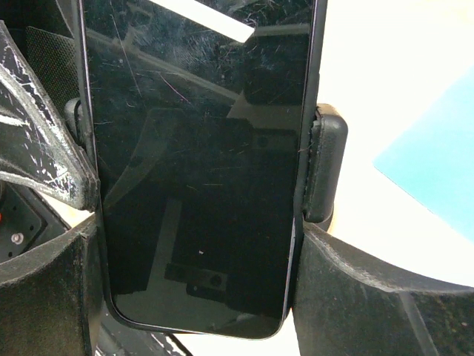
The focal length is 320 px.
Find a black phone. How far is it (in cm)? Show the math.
Pixel: (201, 79)
Opposite edges: (98, 169), (305, 169)
Size in pixels = 305 - 98 = 207 px
Actual size ~ 6.9 cm
Depth = focal length * actual size / size in pixels = 320 * 6.9 / 207 = 10.7 cm
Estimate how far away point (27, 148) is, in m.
0.118
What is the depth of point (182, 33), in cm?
9.4
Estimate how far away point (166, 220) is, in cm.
11.4
